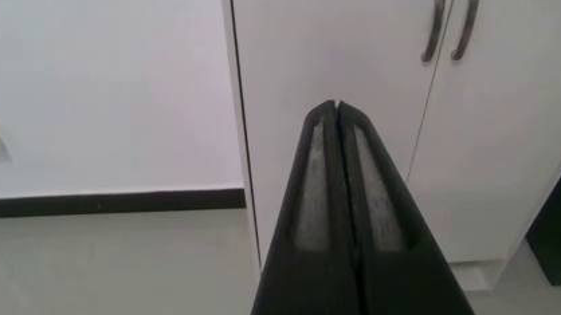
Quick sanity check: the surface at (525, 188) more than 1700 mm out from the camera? no
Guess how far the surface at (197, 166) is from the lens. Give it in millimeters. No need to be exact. 1011
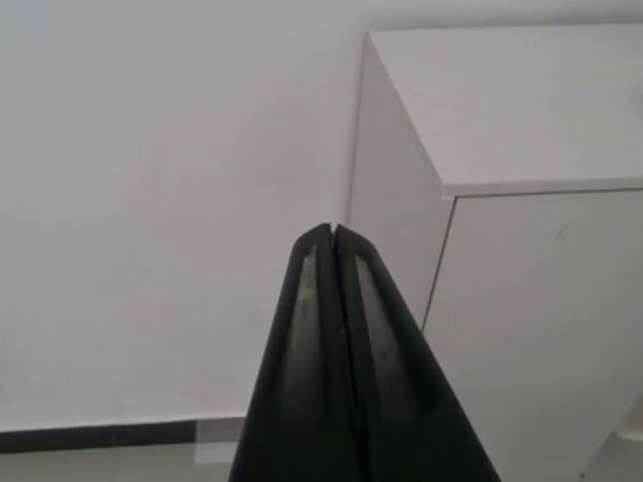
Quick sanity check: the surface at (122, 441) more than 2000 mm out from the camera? no
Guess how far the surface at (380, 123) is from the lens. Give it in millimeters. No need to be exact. 501
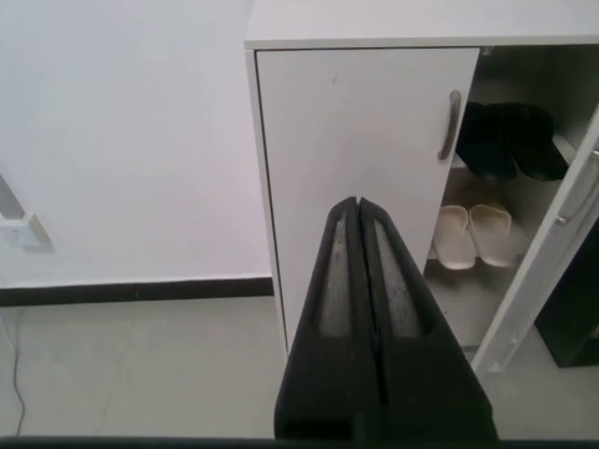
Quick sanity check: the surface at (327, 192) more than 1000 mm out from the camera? no
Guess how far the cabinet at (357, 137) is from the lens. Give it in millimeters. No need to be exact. 484
